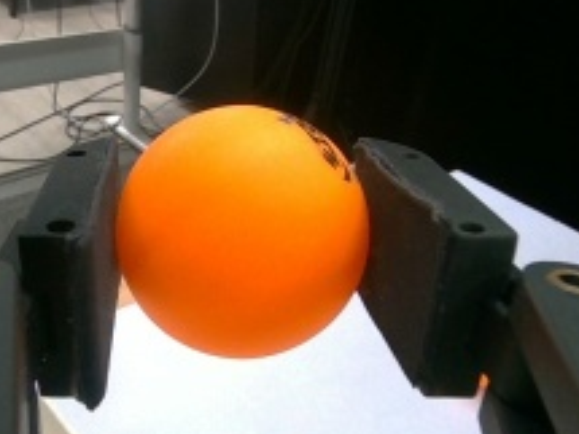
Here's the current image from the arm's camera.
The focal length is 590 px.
* **nearer item, the spot at pixel (257, 370) vs the spot at pixel (133, 44):** The spot at pixel (257, 370)
* **camera depth of the spot at pixel (25, 130):** 7.0 ft
* **the spot at pixel (429, 33) z-depth:** 5.2 ft
* **the spot at pixel (30, 9) distance to camera:** 11.2 ft
* **estimated depth of the spot at pixel (464, 424):** 1.4 ft
* **distance from camera to the spot at pixel (391, 427):** 1.3 ft
* **Distance (the spot at pixel (25, 130), the spot at pixel (30, 9)):** 5.6 ft
